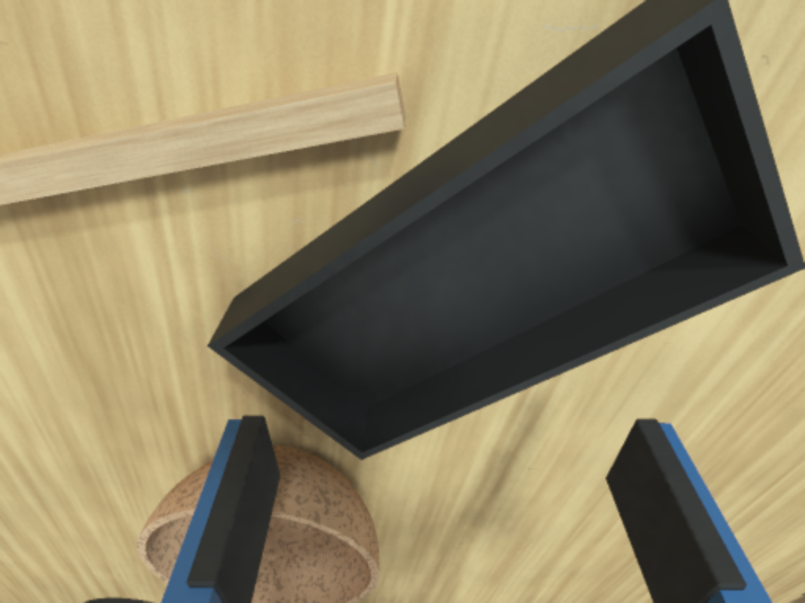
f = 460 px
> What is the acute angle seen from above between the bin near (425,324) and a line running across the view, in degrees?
Around 37 degrees.
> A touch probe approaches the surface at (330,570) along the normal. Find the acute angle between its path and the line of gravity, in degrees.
Around 72 degrees.
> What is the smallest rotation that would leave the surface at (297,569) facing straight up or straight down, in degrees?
Around 68 degrees.
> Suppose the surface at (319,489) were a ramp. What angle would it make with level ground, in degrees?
Around 73 degrees.
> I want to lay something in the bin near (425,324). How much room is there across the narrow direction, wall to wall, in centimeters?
Around 6 cm.
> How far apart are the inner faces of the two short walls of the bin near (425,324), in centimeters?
Around 13 cm.
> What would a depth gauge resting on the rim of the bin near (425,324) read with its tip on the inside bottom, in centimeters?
Around 2 cm.
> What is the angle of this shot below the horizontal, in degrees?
Around 52 degrees.
